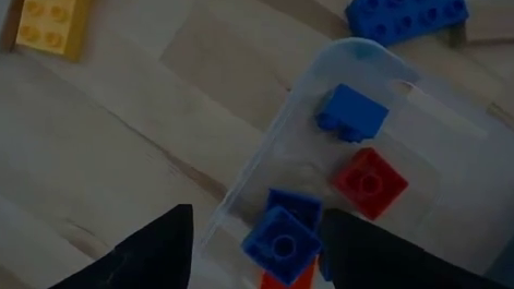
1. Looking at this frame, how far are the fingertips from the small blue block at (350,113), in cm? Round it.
Looks like 12 centimeters.
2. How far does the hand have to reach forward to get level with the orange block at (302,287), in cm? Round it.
Around 8 centimeters forward.
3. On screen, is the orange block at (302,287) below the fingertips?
Yes.
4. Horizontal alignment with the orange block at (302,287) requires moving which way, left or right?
Right, as far as I can tell.
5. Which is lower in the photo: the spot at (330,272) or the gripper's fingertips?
The spot at (330,272) is lower in the photo.
